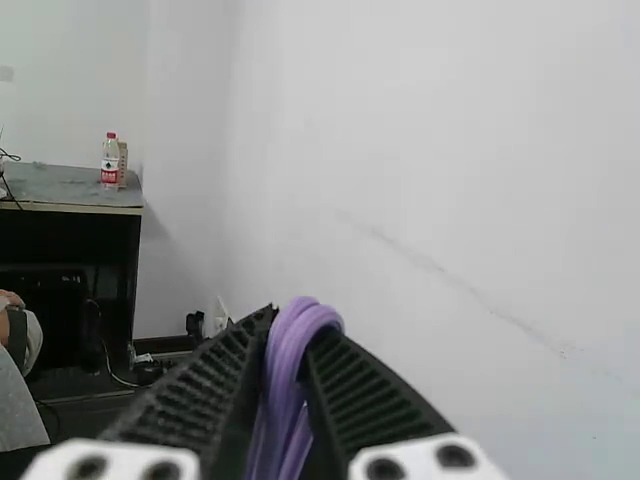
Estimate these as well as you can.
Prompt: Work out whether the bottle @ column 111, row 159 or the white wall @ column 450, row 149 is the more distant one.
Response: The bottle.

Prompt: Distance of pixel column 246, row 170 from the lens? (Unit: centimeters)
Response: 153.2 centimeters.

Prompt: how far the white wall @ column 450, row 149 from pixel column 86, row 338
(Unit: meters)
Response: 1.763 meters.

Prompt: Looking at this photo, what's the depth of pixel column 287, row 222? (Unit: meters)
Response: 1.207 meters.

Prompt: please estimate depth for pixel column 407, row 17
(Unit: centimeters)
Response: 74.0 centimeters.

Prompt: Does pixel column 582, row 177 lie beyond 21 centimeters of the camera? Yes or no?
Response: Yes.

